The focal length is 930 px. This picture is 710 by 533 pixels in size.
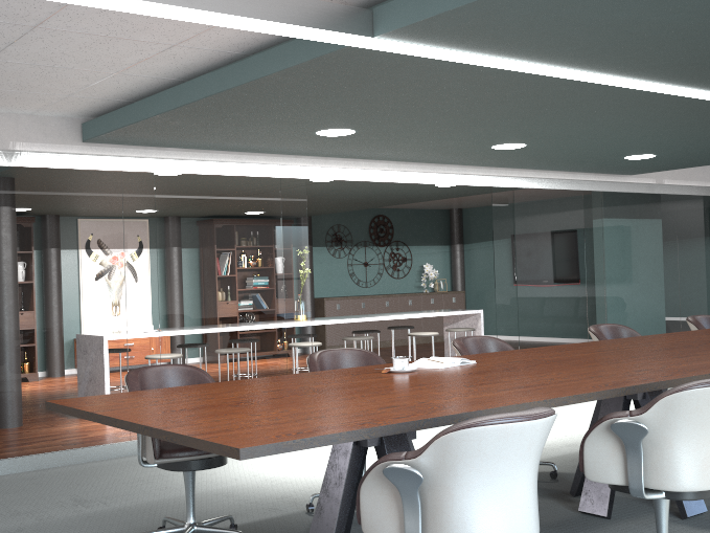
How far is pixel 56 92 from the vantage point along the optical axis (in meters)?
5.03

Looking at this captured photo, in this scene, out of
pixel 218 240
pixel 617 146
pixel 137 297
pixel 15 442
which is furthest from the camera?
pixel 617 146

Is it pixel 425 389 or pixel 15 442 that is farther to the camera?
pixel 15 442

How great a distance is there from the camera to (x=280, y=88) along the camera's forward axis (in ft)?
14.5

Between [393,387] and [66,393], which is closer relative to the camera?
[393,387]

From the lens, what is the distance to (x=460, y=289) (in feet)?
52.2

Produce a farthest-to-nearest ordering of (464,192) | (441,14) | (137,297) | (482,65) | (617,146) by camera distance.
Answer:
(464,192) → (617,146) → (137,297) → (482,65) → (441,14)

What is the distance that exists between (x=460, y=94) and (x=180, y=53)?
1.43m

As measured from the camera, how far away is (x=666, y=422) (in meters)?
3.01

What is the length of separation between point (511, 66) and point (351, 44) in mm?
868

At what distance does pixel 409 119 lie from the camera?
5471mm

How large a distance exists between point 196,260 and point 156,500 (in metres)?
2.06

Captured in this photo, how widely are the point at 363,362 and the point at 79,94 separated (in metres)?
2.18

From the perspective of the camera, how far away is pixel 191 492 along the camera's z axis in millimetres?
3877

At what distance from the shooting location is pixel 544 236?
343 inches

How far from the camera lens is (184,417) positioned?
2865mm

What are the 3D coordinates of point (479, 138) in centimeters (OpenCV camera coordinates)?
(85, -87, 637)

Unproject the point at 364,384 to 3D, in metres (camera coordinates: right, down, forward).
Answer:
(0.04, 0.46, 3.59)

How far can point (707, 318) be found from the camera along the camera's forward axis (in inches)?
267

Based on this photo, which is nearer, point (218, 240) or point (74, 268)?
point (74, 268)

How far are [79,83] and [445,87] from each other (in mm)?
1911

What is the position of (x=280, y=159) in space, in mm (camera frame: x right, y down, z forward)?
(-545, -781, 6773)

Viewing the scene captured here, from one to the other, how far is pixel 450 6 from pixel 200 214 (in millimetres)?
3556
